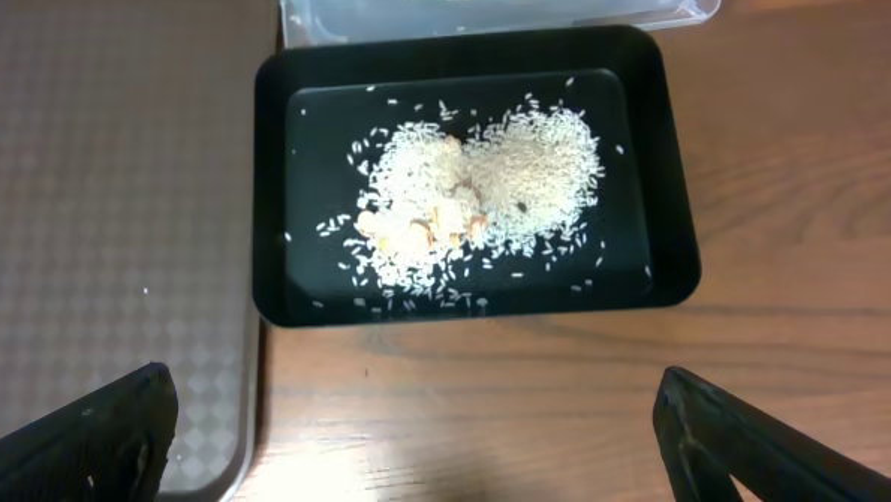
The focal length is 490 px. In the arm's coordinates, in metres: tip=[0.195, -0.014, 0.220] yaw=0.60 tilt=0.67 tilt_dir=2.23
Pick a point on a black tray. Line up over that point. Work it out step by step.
Black tray: at (478, 72)
Going straight down, the gripper lands at: (424, 367)
Error right in the picture ≈ 0.039 m
Error up in the picture ≈ 0.208 m
Picture right, in the arm's axes = (cos(yaw), sin(yaw)) = (cos(0.60), sin(0.60)) = (0.825, 0.565)
Picture up, in the arm's axes = (-sin(yaw), cos(yaw)) = (-0.565, 0.825)
Move = error right × picture right + error up × picture up = 0.039 × (0.825, 0.565) + 0.208 × (-0.565, 0.825) = (-0.085, 0.194) m
Target = tip + move = (0.195, -0.014) + (-0.085, 0.194) = (0.110, 0.180) m
Distance to move = √((-0.085)² + 0.194²) = 0.212 m
Already lined up (within 0.02 m)? 0.212 ≥ 0.02, so no
